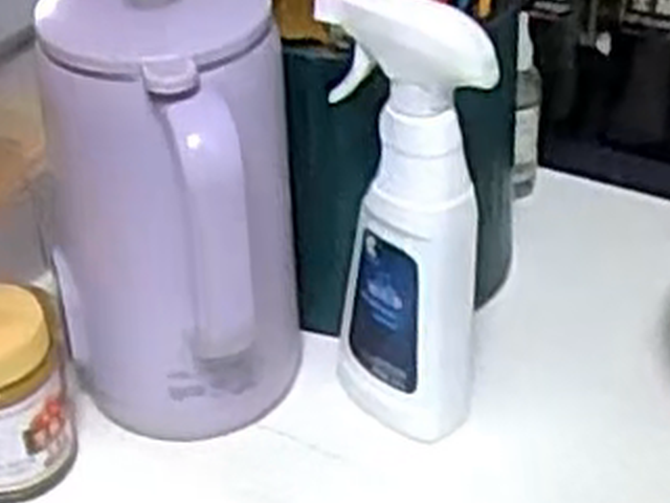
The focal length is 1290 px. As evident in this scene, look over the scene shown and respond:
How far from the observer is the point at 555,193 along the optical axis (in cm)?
101.0

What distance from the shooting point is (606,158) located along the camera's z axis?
999 mm

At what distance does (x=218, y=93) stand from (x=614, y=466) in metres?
0.320

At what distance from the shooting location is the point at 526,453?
2.558ft

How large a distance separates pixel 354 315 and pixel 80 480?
0.636 ft

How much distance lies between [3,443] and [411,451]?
0.245 meters

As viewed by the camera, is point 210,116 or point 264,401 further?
point 264,401

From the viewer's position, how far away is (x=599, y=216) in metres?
1.007

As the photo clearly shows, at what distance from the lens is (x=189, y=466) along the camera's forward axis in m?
0.781

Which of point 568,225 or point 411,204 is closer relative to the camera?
point 411,204

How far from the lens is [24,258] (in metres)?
0.821

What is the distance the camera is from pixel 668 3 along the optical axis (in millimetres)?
934

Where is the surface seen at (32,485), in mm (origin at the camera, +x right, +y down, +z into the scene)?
(-178, 137, 742)

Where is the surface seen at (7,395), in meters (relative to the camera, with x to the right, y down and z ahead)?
(-0.181, 0.079, 0.699)

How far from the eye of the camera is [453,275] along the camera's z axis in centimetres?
71.4

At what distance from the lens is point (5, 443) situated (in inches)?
27.95

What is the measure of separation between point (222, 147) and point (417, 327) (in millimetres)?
164

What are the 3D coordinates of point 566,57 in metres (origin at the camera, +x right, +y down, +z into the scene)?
(0.175, -0.146, 1.006)

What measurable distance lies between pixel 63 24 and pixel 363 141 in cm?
19.6

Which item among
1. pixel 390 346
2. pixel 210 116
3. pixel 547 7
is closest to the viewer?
pixel 210 116

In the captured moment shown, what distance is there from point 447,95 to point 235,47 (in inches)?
4.31

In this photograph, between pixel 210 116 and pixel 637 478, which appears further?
pixel 637 478

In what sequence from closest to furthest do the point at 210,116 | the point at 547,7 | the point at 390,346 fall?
the point at 210,116 → the point at 390,346 → the point at 547,7
